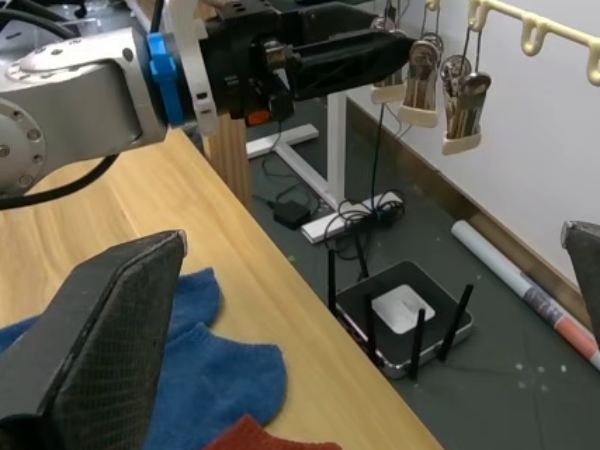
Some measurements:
the black box at (408, 315) camera range: 114 centimetres
sensor-to-spot at pixel (467, 85) distance: 27 centimetres
the spot at pixel (225, 291) z distance from camera: 46 centimetres
the black box at (408, 315) / the spot at pixel (336, 377) distance: 78 centimetres
